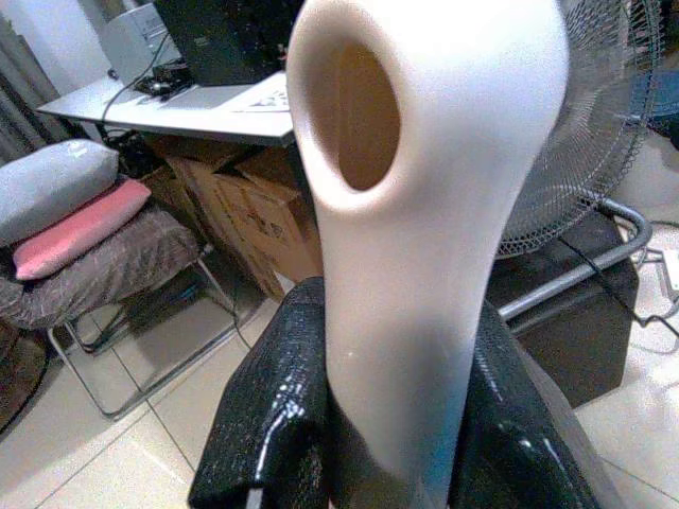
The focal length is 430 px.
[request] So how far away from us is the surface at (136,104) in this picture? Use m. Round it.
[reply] 1.06 meters
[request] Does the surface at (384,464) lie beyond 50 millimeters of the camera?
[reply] yes
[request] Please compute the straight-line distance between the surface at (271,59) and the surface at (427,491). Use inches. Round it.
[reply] 34 inches
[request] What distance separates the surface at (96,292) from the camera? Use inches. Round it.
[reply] 42 inches
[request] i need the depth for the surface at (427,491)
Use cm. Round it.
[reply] 7 centimeters
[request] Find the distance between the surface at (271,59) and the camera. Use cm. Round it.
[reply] 82 centimeters
